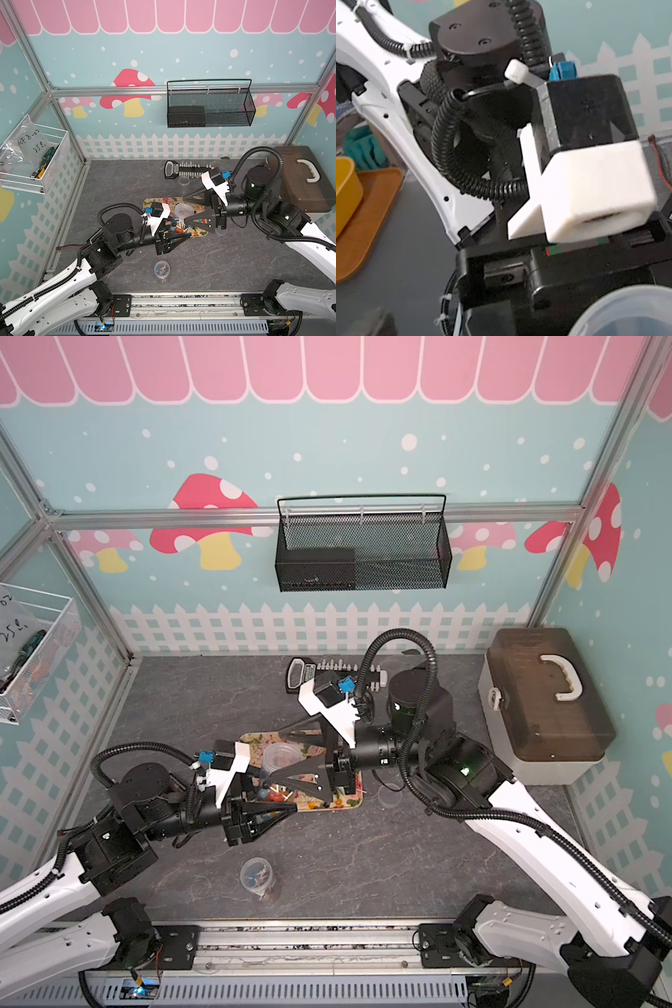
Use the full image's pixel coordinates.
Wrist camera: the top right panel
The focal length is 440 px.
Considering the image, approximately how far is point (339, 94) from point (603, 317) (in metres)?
0.440

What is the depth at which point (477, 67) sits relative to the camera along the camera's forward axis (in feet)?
0.692

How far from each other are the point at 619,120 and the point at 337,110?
0.924 meters

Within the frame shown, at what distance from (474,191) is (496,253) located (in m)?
0.038

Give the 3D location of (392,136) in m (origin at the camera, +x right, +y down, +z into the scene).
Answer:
(-0.117, -0.036, 0.496)

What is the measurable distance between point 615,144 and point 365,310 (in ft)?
2.015

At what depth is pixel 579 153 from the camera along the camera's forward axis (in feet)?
0.450

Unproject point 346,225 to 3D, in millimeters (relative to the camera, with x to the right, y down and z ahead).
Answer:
(-260, 82, 809)

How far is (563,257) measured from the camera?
0.196 metres

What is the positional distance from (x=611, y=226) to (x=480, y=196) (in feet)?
0.328

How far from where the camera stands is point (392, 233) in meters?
0.773

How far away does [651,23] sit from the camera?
66.8cm

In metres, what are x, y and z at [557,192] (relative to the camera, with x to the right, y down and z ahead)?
(0.017, 0.006, 0.138)

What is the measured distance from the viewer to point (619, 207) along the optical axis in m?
0.133

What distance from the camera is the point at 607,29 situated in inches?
26.87

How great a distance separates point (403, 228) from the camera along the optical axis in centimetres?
77.1

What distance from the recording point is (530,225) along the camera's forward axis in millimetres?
197
